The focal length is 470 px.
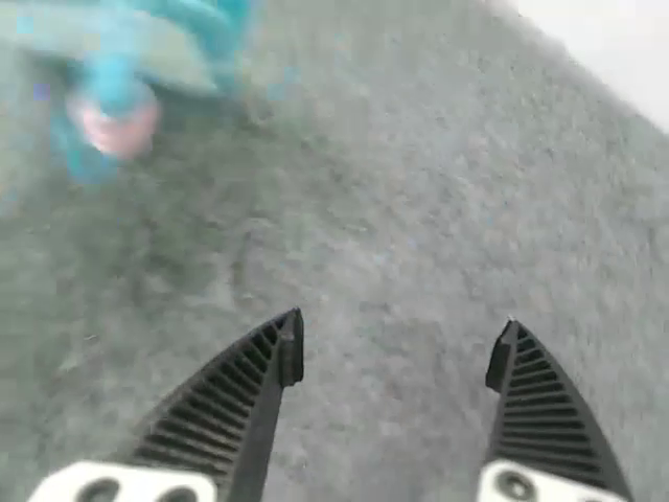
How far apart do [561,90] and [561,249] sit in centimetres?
13.5

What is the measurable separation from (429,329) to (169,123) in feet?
0.636

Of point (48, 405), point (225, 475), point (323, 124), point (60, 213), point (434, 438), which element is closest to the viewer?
point (225, 475)

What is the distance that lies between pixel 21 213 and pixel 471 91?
11.62 inches

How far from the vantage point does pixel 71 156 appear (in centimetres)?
25.1

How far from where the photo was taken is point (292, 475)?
0.240m

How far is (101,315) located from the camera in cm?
23.4

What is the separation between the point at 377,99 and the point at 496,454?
0.275m

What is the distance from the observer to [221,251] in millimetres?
260

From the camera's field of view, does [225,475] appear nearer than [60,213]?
Yes

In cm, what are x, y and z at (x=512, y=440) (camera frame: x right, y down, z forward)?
(3.0, 3.4, 8.5)

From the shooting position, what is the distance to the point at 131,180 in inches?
10.11

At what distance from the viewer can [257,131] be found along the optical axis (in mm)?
287

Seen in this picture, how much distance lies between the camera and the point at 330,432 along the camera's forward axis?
9.89 inches

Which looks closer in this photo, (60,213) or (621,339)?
(60,213)

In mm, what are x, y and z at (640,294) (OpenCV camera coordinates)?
(212, 31, 340)

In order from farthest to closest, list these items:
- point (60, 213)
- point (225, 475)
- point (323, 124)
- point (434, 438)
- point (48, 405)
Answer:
point (323, 124), point (434, 438), point (60, 213), point (48, 405), point (225, 475)

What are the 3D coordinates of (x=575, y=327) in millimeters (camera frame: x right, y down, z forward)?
(153, 51, 315)

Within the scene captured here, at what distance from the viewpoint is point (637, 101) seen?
38.9 cm

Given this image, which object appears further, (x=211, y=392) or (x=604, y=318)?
(x=604, y=318)

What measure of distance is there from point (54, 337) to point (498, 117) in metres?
0.312

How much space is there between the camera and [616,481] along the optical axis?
7.6cm

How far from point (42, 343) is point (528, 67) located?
37.4cm
